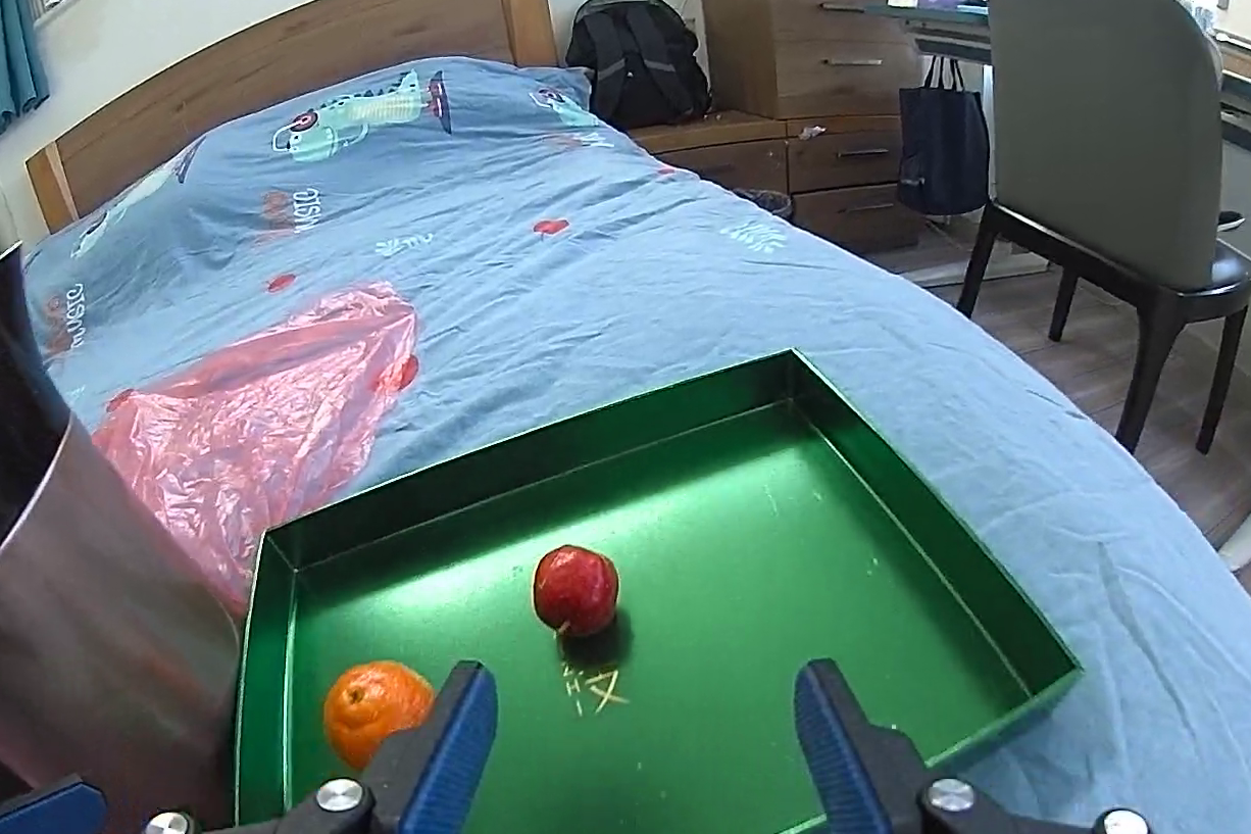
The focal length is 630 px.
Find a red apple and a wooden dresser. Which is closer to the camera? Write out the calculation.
Red apple: at (574, 581), depth ≈ 23.5 cm
Wooden dresser: at (796, 46), depth ≈ 120.8 cm
Depths: 23.5 < 120.8
Closer: red apple
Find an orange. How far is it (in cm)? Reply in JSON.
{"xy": [377, 700], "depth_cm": 19.8}
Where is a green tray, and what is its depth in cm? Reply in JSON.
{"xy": [767, 535], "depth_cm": 27.4}
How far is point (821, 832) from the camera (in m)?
0.17
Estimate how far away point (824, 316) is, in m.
0.40
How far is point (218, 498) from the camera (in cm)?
33.0
